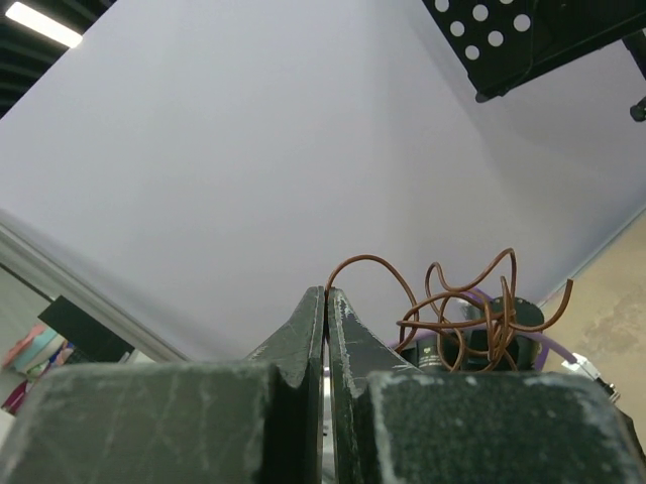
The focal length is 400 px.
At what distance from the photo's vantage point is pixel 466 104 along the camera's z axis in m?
0.734

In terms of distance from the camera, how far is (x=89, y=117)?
0.625 metres

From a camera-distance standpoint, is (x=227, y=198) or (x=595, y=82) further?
(x=595, y=82)

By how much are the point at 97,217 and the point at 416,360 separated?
570 millimetres

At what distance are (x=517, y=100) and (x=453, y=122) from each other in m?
0.134

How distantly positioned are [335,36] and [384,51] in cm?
8.8

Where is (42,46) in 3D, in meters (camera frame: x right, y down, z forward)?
(-1.788, -1.250, 2.436)

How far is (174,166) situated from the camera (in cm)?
67.0

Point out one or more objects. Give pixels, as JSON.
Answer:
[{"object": "curly brown cable", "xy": [459, 321]}]

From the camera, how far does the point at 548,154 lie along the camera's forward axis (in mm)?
791

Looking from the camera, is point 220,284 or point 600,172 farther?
point 600,172

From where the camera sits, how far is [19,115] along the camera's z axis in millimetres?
607

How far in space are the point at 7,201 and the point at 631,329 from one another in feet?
3.435

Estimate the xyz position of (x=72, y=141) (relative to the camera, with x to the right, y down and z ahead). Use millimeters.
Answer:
(-415, -171, 630)

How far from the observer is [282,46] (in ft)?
2.136

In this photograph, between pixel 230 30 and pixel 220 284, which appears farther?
pixel 220 284

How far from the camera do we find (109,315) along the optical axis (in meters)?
0.703

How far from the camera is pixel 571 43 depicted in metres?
0.509
